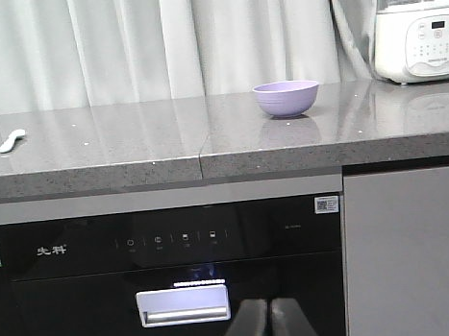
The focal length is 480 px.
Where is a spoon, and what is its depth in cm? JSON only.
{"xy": [10, 141], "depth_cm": 94.9}
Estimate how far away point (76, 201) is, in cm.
78.8
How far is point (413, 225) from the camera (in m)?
0.817
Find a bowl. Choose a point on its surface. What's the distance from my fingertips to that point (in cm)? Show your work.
Where the fingertips would meet: pixel (270, 335), depth ≈ 12.0 cm
Bowl: pixel (286, 96), depth ≈ 90.3 cm
Forward = object depth - fingertip depth = 90.3 - 12.0 = 78.3 cm
Right of the fingertips ≈ 3.3 cm
Down from the fingertips ≈ -25.5 cm
Total distance = √(forward² + right² + down²) = √(78.3² + 3.3² + (-25.5)²) = 82.4 cm
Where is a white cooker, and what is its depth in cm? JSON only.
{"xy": [421, 41], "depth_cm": 109.3}
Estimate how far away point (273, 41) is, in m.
1.304
